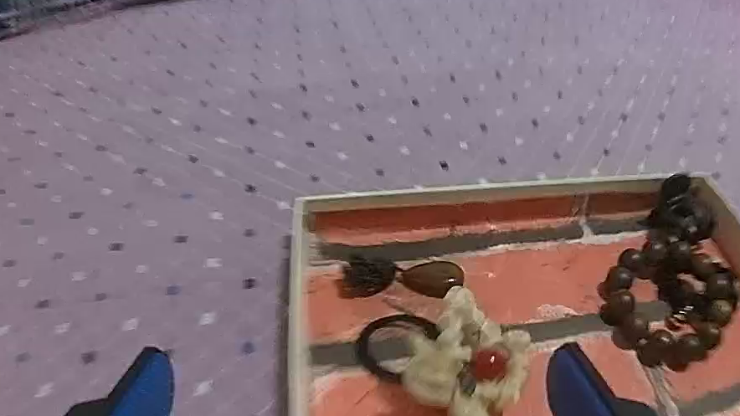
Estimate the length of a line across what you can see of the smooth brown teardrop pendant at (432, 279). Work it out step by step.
True size ≈ 4.2 cm
Edges: (399, 279), (465, 279)
Size in the image = 465 - 399 = 66 px
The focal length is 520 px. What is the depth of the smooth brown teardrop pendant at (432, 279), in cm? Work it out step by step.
Depth = focal length * true size / size in the image = 520 * 4.2 / 66 = 33.1 cm
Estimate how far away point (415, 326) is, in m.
0.30
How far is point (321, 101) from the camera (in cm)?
51.0
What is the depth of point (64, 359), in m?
0.28
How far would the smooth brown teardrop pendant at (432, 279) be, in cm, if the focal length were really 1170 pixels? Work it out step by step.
Depth = focal length * true size / size in the image = 1170 * 4.2 / 66 = 74.5 cm
